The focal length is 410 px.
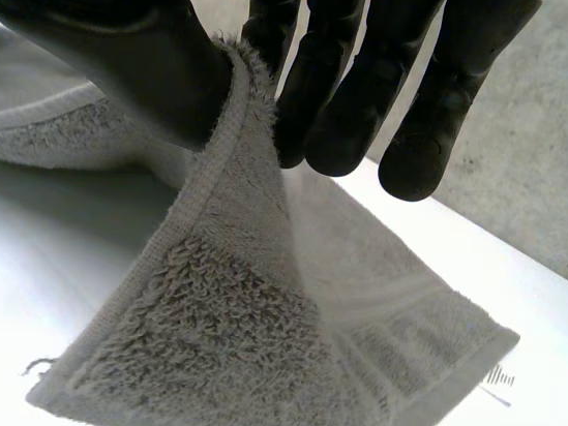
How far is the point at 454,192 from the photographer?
0.63 metres

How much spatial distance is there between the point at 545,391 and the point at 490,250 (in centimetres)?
22.2

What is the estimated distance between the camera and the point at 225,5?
78.6 cm

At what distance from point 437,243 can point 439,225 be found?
0.163 ft

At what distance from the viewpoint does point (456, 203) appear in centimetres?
63.3

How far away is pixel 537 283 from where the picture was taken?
0.54 meters

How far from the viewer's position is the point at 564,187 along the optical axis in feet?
1.81

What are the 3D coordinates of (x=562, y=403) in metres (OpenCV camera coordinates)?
(0.257, 0.176, 0.380)

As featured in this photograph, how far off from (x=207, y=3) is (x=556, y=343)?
0.81 m

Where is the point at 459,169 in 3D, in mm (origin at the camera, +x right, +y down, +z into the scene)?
(269, -67, 621)

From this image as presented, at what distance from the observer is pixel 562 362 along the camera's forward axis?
42.9 cm

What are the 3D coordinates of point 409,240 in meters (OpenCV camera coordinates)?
(0.159, 0.035, 0.521)

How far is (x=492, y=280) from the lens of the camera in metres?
0.51

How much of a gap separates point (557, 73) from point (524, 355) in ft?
1.19

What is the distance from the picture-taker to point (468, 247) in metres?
0.56

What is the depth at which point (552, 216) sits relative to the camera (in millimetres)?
567
